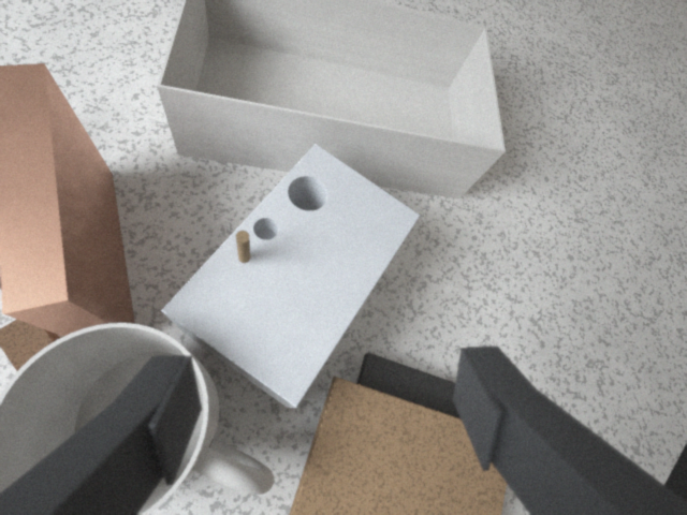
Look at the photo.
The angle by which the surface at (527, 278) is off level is 0 deg.
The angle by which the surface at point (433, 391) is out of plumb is 90 deg.
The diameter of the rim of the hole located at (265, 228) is 1.4 centimeters.
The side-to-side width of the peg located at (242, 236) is 0.6 centimeters.
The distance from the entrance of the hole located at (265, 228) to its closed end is 1.4 centimeters.
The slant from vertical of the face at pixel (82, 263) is 0 deg.
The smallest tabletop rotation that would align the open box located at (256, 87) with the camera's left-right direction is 2 deg.
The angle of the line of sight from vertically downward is 25 deg.
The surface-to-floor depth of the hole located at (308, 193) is 3.0 centimeters.
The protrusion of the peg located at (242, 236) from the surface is 2.8 centimeters.
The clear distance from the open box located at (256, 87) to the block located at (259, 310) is 1.7 centimeters.
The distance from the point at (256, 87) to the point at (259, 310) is 22.0 centimeters.
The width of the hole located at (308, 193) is 2.4 centimeters.
